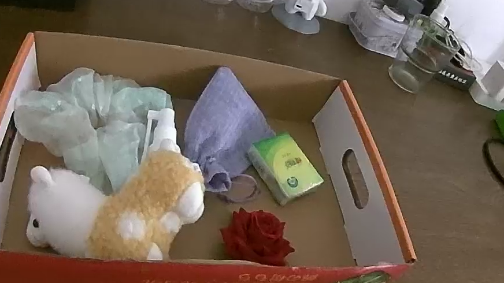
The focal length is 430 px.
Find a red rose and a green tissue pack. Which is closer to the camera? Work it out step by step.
Red rose: at (256, 238), depth: about 34.5 cm
Green tissue pack: at (286, 168), depth: about 41.6 cm
Compare the depths: 34.5 < 41.6
Answer: red rose
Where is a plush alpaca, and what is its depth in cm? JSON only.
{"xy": [117, 213], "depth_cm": 28.6}
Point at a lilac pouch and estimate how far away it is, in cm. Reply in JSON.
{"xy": [226, 126], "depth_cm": 39.0}
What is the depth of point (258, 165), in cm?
42.2
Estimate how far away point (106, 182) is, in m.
0.327
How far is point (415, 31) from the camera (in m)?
0.595
